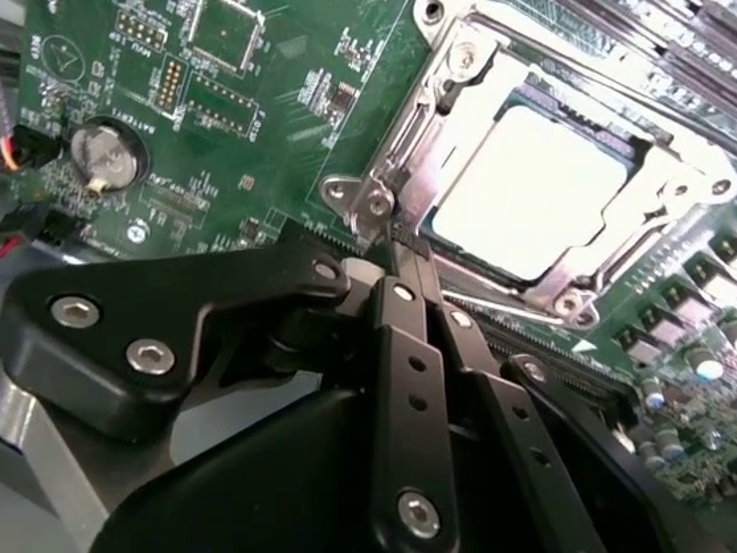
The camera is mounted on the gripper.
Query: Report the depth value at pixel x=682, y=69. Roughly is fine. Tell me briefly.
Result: Maybe 13 cm.
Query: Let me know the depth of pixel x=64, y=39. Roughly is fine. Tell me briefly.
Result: Roughly 14 cm.
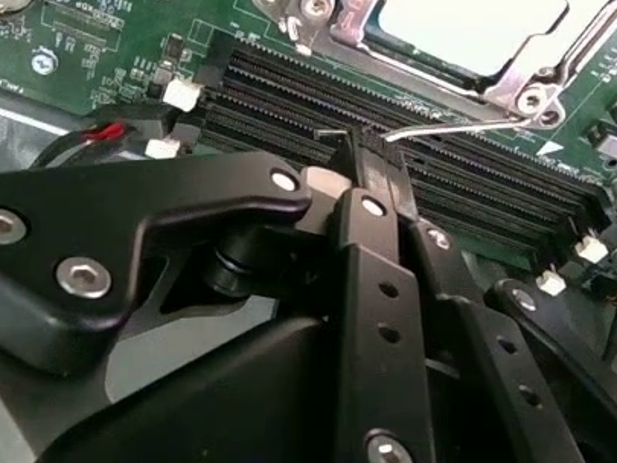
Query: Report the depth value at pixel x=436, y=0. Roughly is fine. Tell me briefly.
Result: Maybe 15 cm.
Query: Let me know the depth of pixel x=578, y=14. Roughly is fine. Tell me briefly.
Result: Roughly 16 cm.
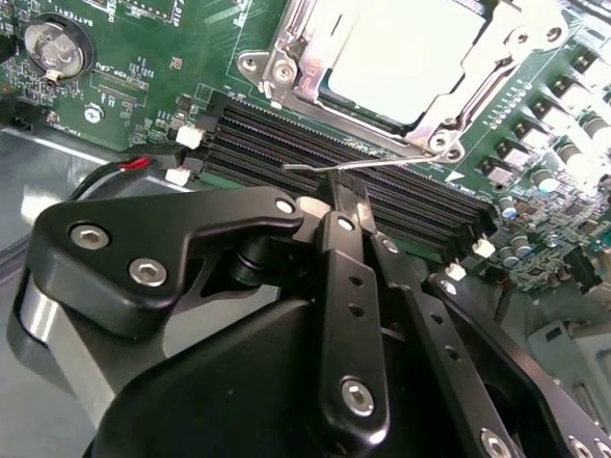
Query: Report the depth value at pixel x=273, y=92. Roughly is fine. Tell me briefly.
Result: Maybe 16 cm.
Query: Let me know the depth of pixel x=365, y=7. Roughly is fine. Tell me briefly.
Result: Roughly 13 cm.
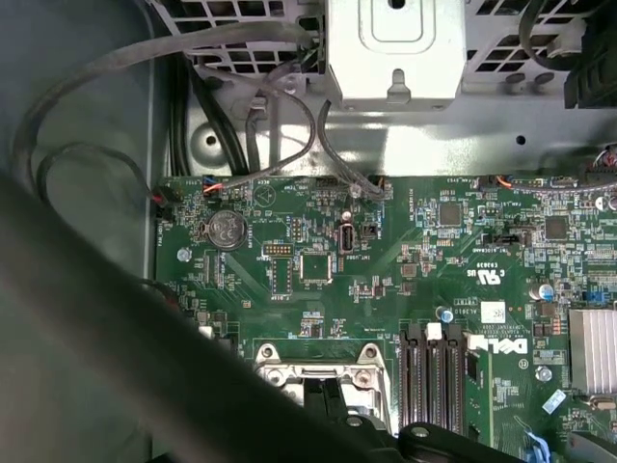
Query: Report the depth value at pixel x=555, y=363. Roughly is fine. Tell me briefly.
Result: Maybe 20 cm.
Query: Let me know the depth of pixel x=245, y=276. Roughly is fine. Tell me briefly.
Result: Roughly 21 cm.
